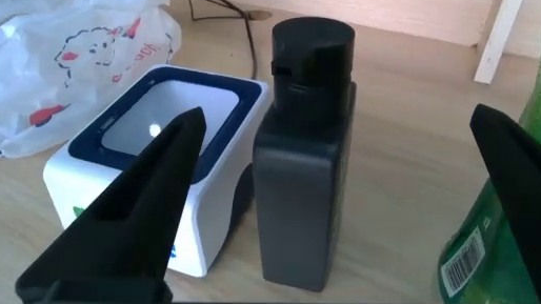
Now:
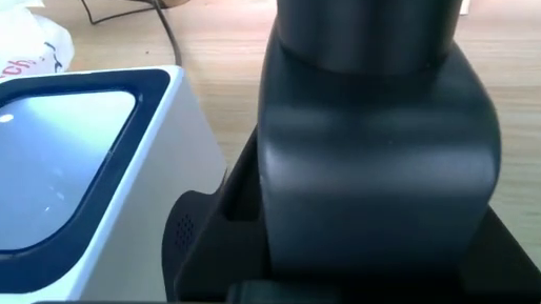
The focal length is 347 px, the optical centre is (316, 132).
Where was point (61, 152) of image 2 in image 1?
hidden
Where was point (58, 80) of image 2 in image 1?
[194, 74]
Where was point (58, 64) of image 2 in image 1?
[170, 51]
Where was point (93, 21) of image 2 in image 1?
[193, 18]
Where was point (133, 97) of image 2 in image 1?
[238, 97]
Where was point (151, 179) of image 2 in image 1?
[243, 148]
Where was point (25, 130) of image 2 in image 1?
[172, 102]
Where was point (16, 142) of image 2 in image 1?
[167, 107]
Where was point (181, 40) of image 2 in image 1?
[259, 52]
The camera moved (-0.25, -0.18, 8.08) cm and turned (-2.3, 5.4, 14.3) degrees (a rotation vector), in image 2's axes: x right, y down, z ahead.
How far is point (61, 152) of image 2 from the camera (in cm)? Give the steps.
Same point in image 1: hidden, so can't triangulate
Depth ~ 12.6 cm
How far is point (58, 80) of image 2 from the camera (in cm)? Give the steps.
Same point in image 1: (194, 74)
Lens distortion: small
Corrected for the turn = (194, 74) rotated by (2.3, -5.4, -14.3) degrees = (142, 95)
Shift in x = 142 - 58 = 84 px
Pixels from centre = 142 - 316 = -174 px
Depth = (focal length * move right - pixels from centre * move ahead) / shift = (347 * (-0.25) - (-174) * 8.08) / 84 = (-86.75 - (-1405.92)) / 84 = 1319.17 / 84 = 15.7 cm
